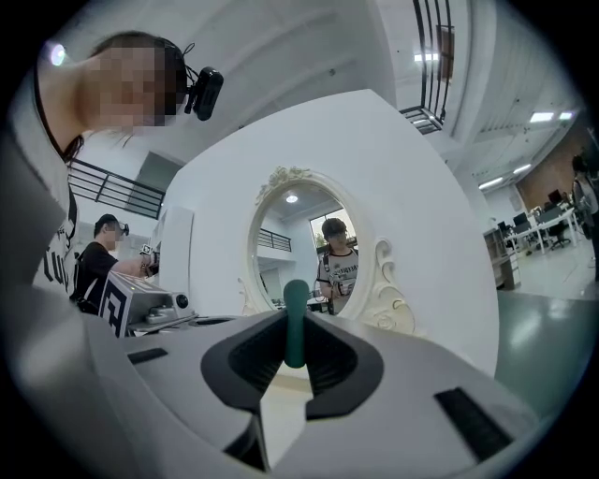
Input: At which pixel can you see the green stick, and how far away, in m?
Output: [296, 314], 0.10 m
